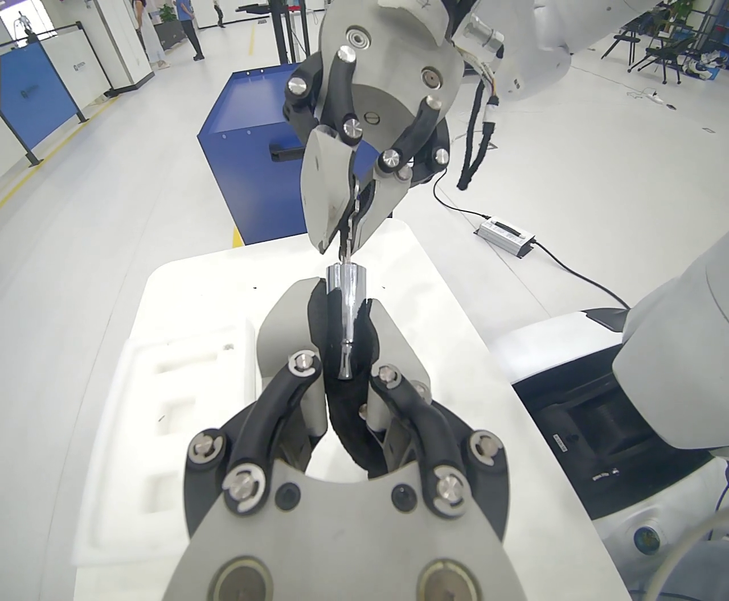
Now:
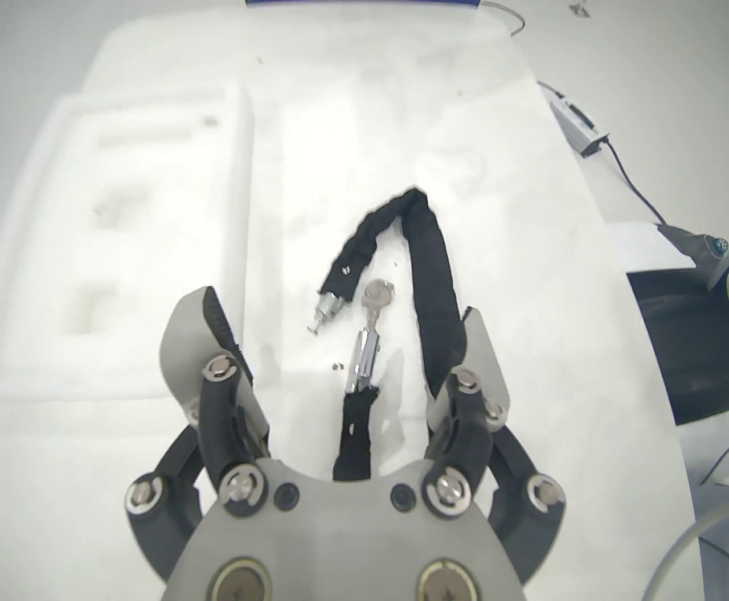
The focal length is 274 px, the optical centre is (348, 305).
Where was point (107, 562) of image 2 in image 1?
out of view
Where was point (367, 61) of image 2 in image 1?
[322, 276]
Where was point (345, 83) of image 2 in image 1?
hidden
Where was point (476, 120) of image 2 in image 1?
[396, 305]
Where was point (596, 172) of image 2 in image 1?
[533, 266]
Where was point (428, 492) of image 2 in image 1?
on the gripper
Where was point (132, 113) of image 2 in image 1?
[177, 345]
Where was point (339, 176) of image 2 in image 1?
hidden
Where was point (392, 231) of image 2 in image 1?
hidden
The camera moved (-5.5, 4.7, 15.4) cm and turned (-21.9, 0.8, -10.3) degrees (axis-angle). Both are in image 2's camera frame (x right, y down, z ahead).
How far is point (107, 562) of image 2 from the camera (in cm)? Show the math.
Match in image 1: out of view, so can't triangulate
Depth by eye: about 16.5 cm
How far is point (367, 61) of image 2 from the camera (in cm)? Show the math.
Match in image 1: (322, 276)
Lens distortion: too large to triangulate
Depth by eye: about 33.7 cm
